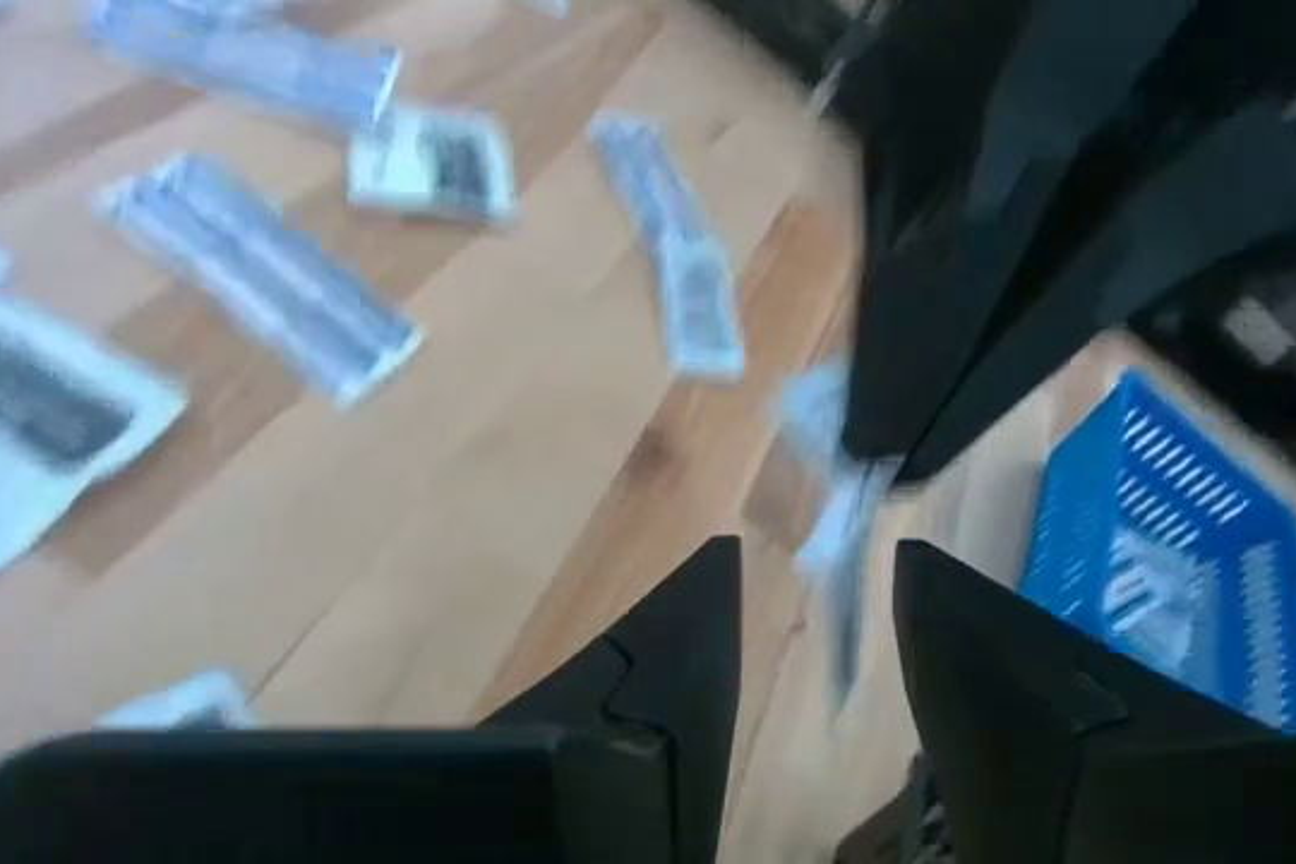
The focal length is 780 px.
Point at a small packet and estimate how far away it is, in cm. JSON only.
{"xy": [433, 164], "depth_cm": 28.3}
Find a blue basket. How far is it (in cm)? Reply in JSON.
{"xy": [1146, 490], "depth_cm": 37.3}
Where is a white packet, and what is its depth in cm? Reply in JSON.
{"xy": [75, 406], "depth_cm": 18.9}
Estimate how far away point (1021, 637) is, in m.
0.074
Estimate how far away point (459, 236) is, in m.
0.275
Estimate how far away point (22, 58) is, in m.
0.229
